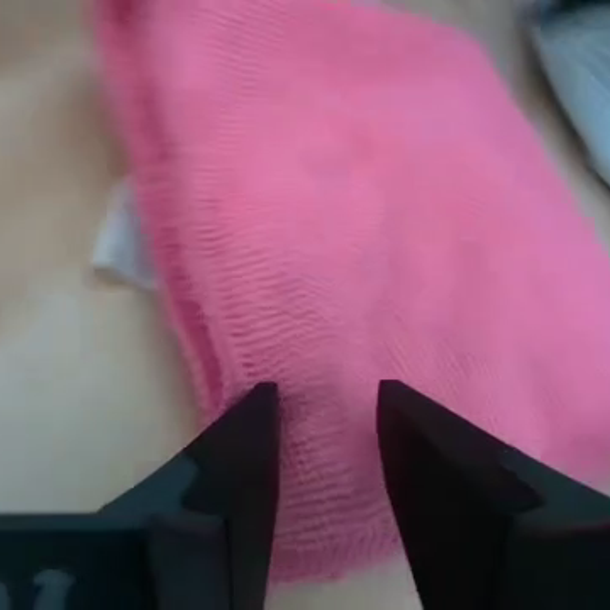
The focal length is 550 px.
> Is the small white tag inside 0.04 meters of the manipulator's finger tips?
No
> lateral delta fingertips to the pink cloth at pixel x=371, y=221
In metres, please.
0.016 meters to the right
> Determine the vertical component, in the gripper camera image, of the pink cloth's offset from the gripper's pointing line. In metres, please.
0.028 meters up
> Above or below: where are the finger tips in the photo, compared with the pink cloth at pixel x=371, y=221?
Below
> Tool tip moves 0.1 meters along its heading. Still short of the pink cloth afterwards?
No
